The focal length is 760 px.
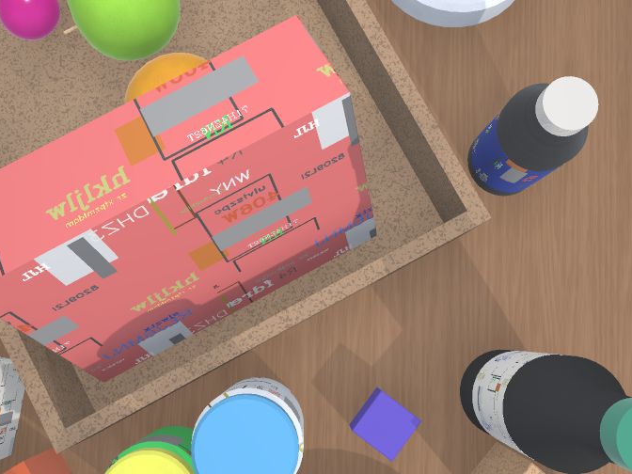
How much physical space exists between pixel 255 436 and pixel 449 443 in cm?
17.9

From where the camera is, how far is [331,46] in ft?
1.833

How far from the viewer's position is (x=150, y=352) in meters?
0.502

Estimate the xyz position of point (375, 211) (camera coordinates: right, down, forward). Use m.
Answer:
(0.043, -0.019, 0.544)

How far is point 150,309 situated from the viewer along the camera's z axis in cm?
45.5

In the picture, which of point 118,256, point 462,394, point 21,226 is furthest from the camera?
point 462,394

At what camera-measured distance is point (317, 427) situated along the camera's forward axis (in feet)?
1.731

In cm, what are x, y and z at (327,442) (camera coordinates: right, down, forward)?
(0.8, 14.3, 52.6)

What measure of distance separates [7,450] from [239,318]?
0.181 meters

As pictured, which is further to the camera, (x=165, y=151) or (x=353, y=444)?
(x=353, y=444)

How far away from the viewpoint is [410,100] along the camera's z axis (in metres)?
0.480

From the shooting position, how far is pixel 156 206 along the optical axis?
37.3cm

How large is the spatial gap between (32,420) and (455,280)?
1.028ft

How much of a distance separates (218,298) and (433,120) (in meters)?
0.177

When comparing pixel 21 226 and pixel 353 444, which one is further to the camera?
pixel 353 444

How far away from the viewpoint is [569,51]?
56.4 cm

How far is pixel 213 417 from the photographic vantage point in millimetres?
405
